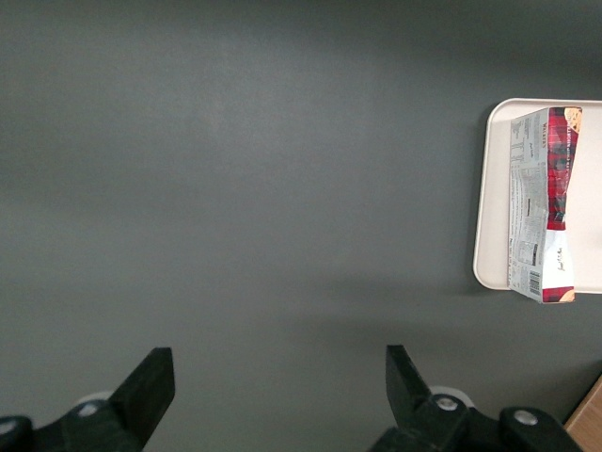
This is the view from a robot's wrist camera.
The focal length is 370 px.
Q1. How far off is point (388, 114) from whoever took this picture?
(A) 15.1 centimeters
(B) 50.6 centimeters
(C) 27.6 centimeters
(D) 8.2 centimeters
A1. B

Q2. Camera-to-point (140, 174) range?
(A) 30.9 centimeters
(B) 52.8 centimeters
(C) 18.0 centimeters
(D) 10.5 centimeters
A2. B

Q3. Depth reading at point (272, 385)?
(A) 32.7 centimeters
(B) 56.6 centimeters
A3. B

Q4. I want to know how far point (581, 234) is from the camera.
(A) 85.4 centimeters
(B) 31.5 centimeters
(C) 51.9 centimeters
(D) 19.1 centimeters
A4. C

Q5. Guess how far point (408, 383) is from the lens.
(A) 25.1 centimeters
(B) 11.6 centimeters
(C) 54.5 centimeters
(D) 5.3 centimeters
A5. B

